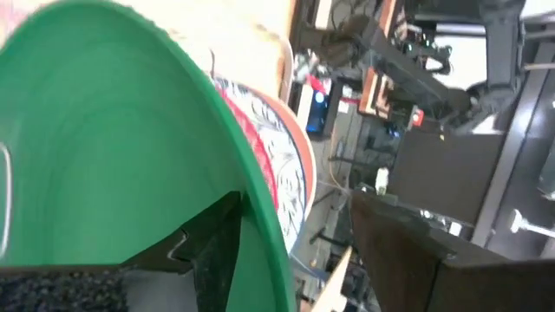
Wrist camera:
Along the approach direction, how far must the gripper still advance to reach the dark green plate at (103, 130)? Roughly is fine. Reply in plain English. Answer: The gripper's remaining advance to be level with the dark green plate at (103, 130) is 6 centimeters.
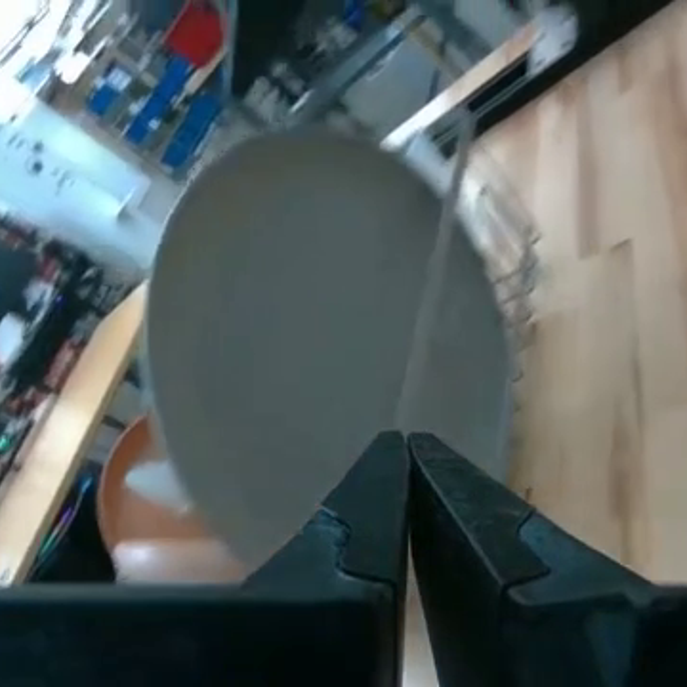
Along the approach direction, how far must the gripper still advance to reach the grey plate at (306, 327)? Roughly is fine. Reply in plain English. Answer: The gripper's remaining advance to be level with the grey plate at (306, 327) is 23 centimeters.
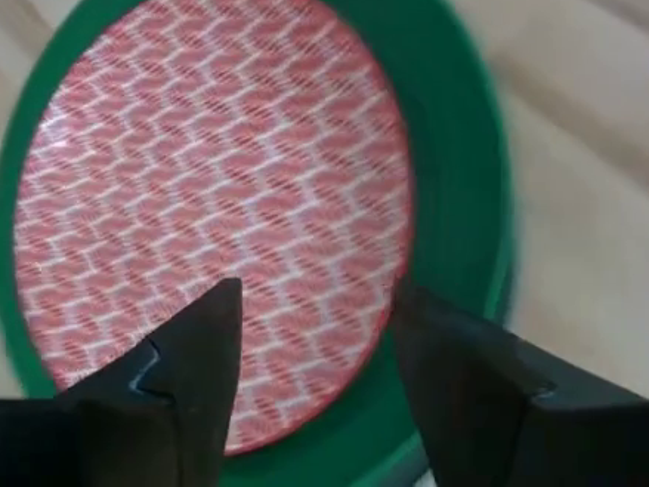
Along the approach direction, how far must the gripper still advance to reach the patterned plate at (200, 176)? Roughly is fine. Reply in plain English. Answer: The gripper's remaining advance to be level with the patterned plate at (200, 176) is 12 centimeters.
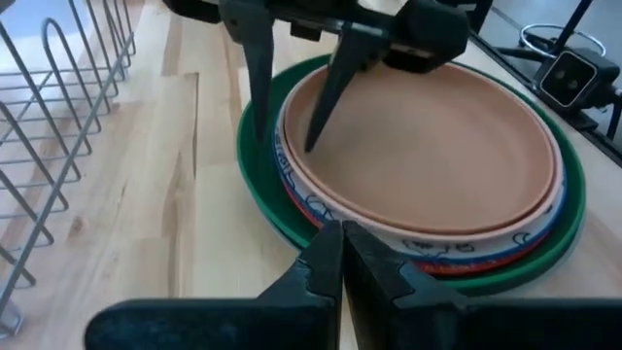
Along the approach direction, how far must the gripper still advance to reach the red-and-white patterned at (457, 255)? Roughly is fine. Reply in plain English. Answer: The gripper's remaining advance to be level with the red-and-white patterned at (457, 255) is 5 centimeters.
